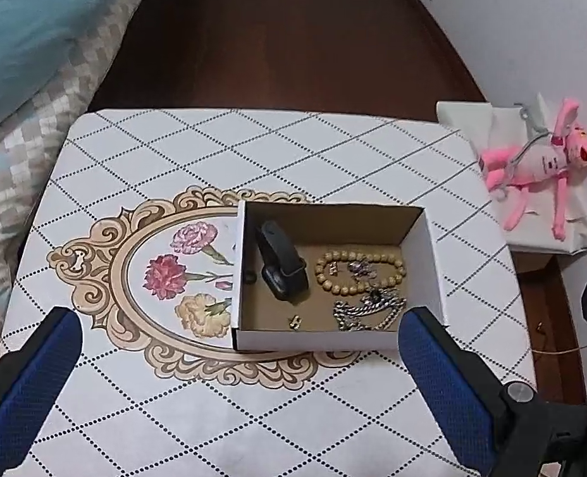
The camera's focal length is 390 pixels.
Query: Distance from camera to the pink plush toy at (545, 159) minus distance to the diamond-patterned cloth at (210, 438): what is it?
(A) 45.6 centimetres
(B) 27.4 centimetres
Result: A
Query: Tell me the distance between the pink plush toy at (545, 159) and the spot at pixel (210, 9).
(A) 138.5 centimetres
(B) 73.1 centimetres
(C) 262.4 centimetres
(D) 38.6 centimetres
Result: A
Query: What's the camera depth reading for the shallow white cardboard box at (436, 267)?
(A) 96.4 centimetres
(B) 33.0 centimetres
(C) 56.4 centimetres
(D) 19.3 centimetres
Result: B
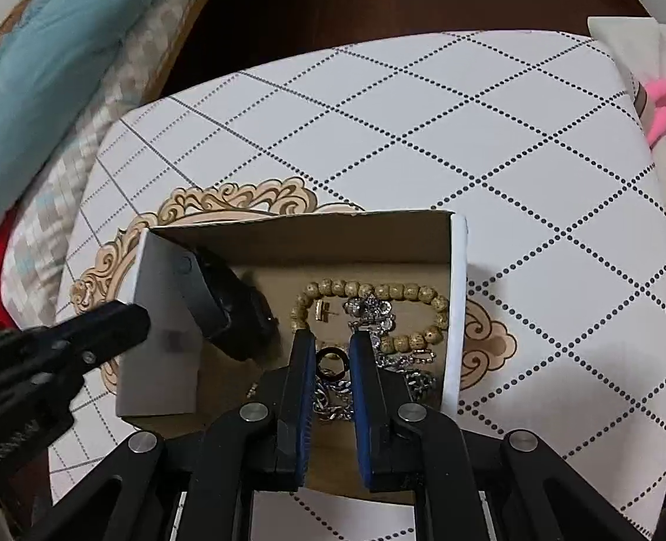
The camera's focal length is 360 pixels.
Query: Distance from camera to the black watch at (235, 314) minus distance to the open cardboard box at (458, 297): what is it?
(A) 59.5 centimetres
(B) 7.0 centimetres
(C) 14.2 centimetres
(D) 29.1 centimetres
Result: B
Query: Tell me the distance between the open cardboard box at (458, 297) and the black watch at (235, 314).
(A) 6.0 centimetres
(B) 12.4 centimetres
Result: B
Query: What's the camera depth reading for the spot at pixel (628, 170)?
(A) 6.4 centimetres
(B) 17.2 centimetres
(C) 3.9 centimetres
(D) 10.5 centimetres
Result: B
